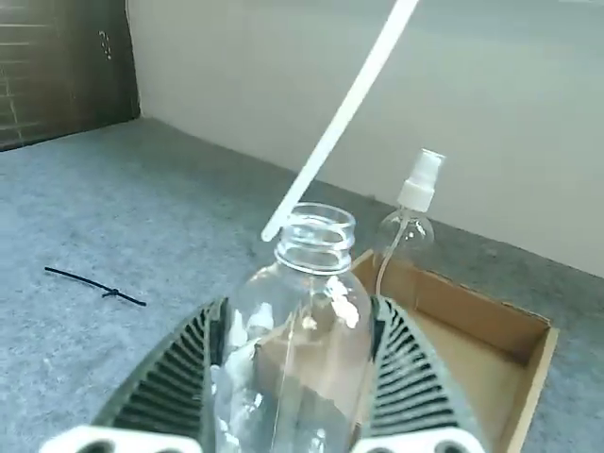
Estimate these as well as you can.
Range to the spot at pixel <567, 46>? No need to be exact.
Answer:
Roughly 0.37 m.
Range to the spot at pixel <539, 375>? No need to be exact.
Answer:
Roughly 0.26 m.
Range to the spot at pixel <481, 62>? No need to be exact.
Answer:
Roughly 0.41 m.
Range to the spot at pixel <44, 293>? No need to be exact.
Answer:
Roughly 0.35 m.
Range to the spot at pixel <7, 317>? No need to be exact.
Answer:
Roughly 0.33 m.
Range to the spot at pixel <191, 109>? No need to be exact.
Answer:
Roughly 0.67 m.
